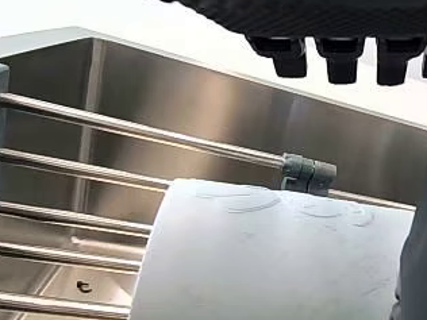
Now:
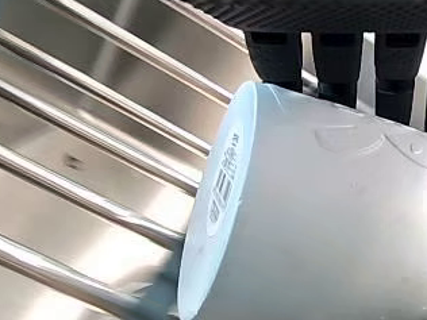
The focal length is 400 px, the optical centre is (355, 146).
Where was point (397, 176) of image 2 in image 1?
[359, 221]
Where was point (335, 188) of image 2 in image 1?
[324, 243]
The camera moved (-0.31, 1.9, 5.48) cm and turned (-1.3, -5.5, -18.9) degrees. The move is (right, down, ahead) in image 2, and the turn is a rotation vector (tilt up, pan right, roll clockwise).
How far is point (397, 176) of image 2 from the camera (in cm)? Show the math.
Same point in image 1: (359, 221)
Lens distortion: small
Corrected for the turn = (359, 221) rotated by (1.3, 5.5, 18.9) degrees = (374, 216)
Shift in y = 216 - 176 = 40 px
Pixels from centre = 216 - 146 = 70 px
Depth = (focal length · move down - pixels from centre · move ahead) / shift = (400 · 1.9 - 70 · 5.48) / 40 = (760 - 383.6) / 40 = 376.4 / 40 = 9.4 cm
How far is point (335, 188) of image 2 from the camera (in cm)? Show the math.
Same point in image 1: (324, 243)
Lens distortion: small
Corrected for the turn = (324, 243) rotated by (1.3, 5.5, 18.9) degrees = (334, 224)
Shift in y = 224 - 188 = 36 px
Pixels from centre = 224 - 146 = 78 px
Depth = (focal length · move down - pixels from centre · move ahead) / shift = (400 · 1.9 - 78 · 5.48) / 36 = (760 - 427.44) / 36 = 332.56 / 36 = 9.2 cm
